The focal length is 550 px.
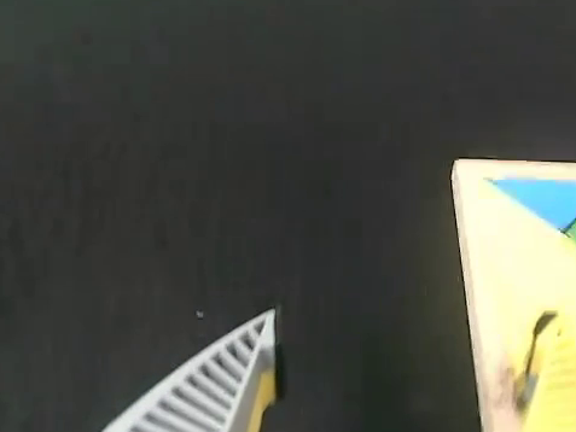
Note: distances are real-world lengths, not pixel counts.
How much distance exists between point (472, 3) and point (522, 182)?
125mm

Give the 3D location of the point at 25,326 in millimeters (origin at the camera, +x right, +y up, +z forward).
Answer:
(-91, -38, 194)

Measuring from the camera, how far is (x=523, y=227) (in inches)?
8.02

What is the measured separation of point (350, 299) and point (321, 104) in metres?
0.101

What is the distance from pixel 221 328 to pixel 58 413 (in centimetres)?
5.7

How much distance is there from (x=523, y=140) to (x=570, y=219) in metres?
0.045

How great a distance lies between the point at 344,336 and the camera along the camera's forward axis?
0.187 meters

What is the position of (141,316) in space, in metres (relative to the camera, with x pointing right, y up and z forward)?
(-0.051, -0.035, 0.194)

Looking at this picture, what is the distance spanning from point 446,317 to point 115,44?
0.211m

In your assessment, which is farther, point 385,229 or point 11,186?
point 11,186

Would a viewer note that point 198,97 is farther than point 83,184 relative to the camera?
Yes

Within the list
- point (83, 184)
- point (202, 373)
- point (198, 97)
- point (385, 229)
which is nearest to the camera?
point (202, 373)

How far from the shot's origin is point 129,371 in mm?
183

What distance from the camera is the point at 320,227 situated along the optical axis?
8.38 inches

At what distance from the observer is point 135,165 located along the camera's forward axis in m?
0.237

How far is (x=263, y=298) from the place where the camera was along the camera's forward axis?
19.6cm

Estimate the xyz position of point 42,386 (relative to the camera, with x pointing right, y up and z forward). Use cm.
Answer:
(-8.0, -5.6, 18.2)

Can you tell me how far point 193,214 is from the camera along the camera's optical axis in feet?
0.718

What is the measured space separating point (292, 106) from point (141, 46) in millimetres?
89

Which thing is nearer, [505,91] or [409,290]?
[409,290]

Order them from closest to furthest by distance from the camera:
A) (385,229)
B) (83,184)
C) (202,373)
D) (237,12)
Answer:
(202,373) → (385,229) → (83,184) → (237,12)

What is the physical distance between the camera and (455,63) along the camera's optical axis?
26.4cm

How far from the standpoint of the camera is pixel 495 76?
0.846 ft
